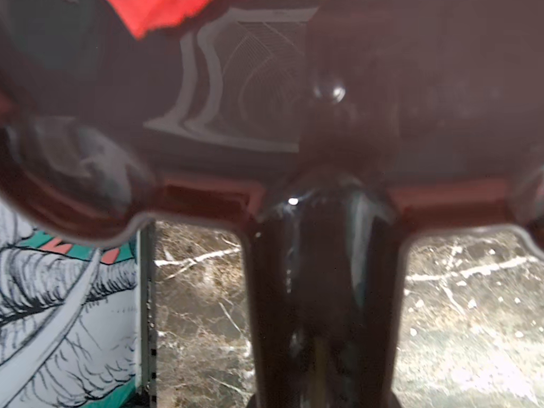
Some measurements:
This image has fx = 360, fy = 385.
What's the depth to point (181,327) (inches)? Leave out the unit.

18.7

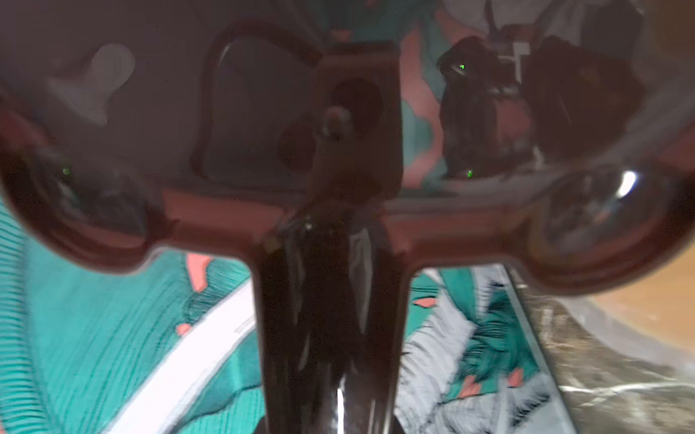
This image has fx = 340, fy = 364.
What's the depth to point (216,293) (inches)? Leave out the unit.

14.0

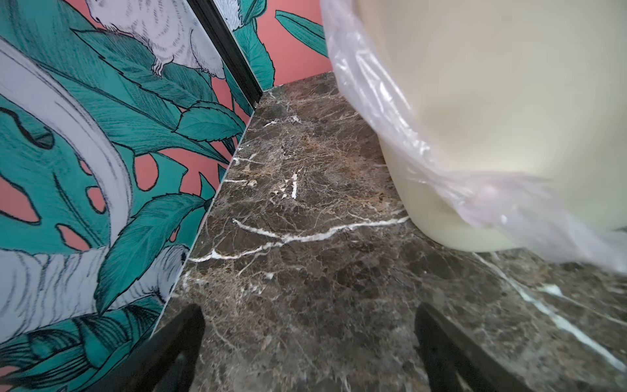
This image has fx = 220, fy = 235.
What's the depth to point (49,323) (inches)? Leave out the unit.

8.5

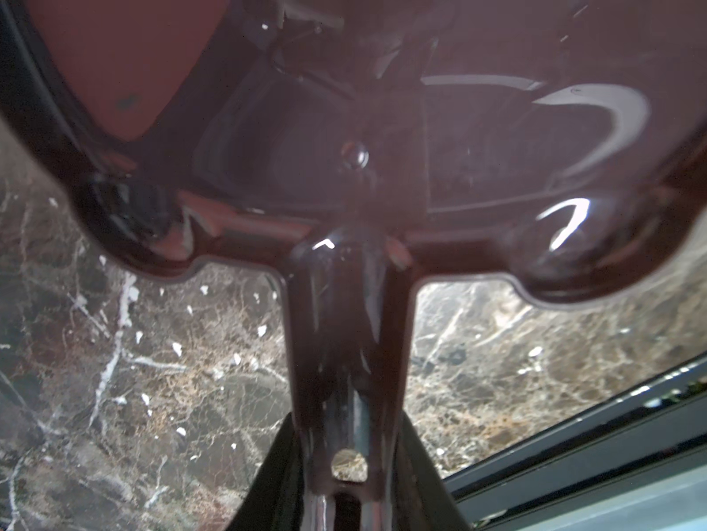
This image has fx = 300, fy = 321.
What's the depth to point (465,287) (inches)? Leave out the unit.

5.0

